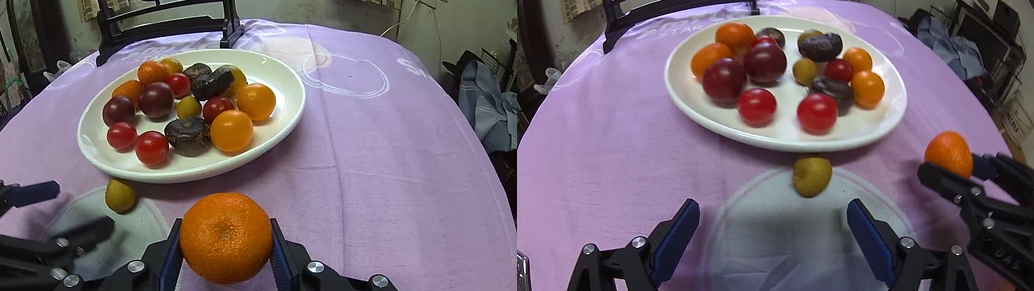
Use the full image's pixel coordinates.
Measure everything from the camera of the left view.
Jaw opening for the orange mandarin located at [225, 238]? 4.3 centimeters
